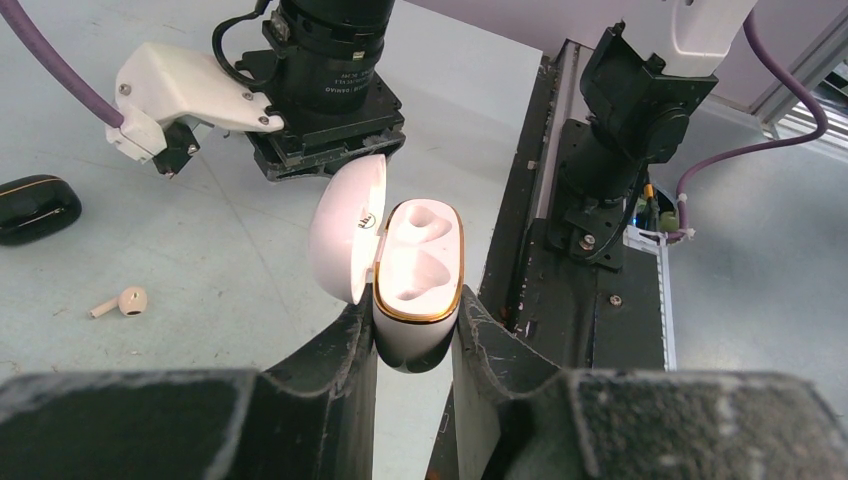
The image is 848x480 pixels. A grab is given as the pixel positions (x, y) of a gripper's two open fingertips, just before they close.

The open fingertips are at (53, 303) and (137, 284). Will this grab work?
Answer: No

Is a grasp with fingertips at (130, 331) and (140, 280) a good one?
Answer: Yes

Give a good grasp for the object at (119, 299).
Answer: [[116, 343], [144, 271]]

